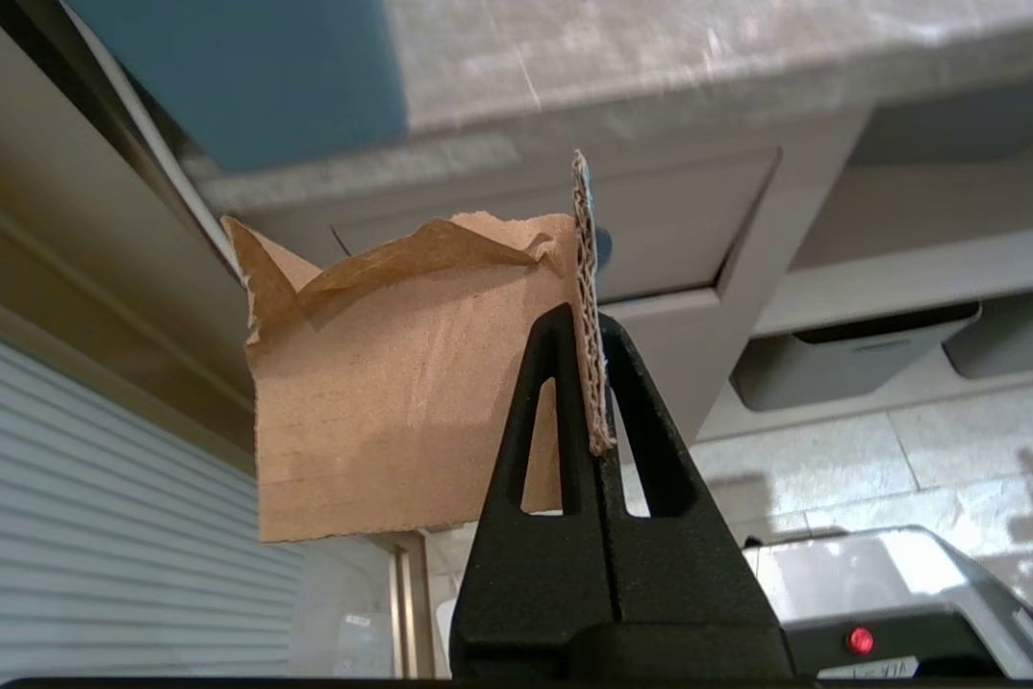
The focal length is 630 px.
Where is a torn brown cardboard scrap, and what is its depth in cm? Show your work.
Location: (388, 340)
Edge pixels: (399, 240), (420, 525)
Span in the image = √((420 - 399)² + (525 - 240)²) = 286 px
Physical span ≈ 6.5 cm
Distance from the camera = focal length × physical span / span in the image = 630 × 6.5 / 286 = 14.3 cm
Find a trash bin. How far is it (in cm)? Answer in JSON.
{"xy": [823, 364], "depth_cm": 87.4}
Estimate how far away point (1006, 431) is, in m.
1.07
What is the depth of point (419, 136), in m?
0.30
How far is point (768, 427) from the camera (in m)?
1.07
